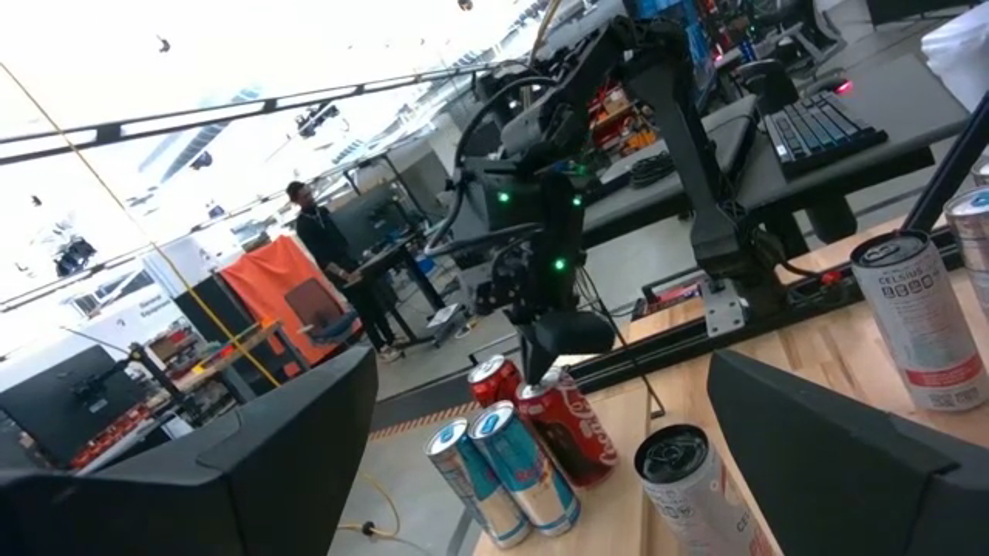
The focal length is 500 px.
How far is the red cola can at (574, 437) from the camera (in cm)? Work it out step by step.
Physical size ≈ 12.3 cm
Opposite edges: (538, 384), (603, 479)
Size in pixels = √((603 - 538)² + (479 - 384)²) = 115 px
Depth = focal length · physical size / size in pixels = 500 · 12.3 / 115 = 53.5 cm
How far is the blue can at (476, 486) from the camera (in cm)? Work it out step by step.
Physical size ≈ 4.2 cm
Opposite edges: (461, 497), (495, 475)
Size in pixels = √((495 - 461)² + (497 - 475)²) = 40 px
Depth = focal length · physical size / size in pixels = 500 · 4.2 / 40 = 52.5 cm
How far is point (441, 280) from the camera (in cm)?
523.8
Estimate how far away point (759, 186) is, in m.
0.940
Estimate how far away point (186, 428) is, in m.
3.100
